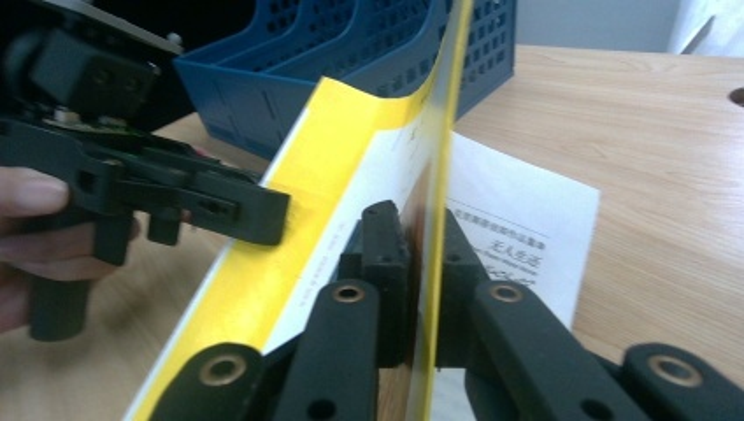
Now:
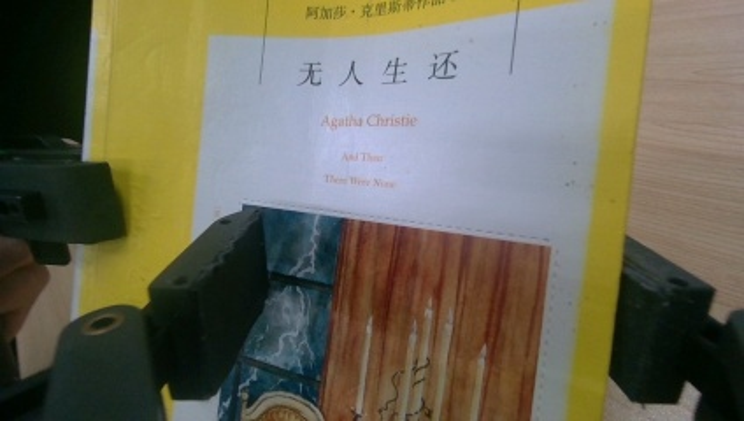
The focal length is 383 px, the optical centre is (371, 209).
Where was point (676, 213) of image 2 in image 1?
[641, 287]
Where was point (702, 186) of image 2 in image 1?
[664, 270]
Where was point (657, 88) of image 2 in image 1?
[636, 178]
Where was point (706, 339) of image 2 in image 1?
on the gripper
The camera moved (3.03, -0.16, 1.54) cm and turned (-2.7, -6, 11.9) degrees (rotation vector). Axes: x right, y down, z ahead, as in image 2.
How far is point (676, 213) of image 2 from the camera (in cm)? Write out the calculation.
Match in image 1: (641, 287)
Lens distortion: small
With the camera's turn undone = (641, 287) rotated by (2.7, 6, -11.9) degrees = (714, 208)
Parallax in x = 714 − 676 = 38 px
Pixels from centre = 714 − 371 = 343 px
Depth = (focal length × move right − pixels from centre × move ahead) ÷ parallax = (383 × 3.03 − 343 × 1.54) ÷ 38 = (1160.49 − 528.22) ÷ 38 = 632.27 ÷ 38 = 16.6 cm
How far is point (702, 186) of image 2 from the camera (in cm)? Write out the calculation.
Match in image 1: (664, 270)
Lens distortion: small
With the camera's turn undone = (664, 270) rotated by (2.7, 6, -11.9) degrees = (737, 185)
Parallax in x = 737 − 702 = 35 px
Pixels from centre = 737 − 371 = 366 px
Depth = (focal length × move right − pixels from centre × move ahead) ÷ parallax = (383 × 3.03 − 366 × 1.54) ÷ 35 = (1160.49 − 563.64) ÷ 35 = 596.85 ÷ 35 = 17.1 cm
